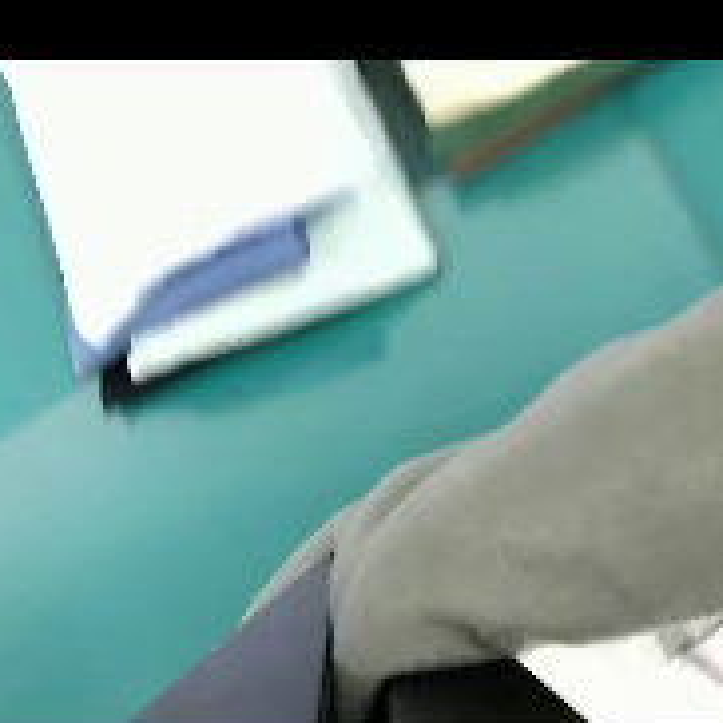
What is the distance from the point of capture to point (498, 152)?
0.545 meters

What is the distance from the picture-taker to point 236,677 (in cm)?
11.2

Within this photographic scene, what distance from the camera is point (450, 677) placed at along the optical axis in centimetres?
11.2

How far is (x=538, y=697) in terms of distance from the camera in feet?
0.351
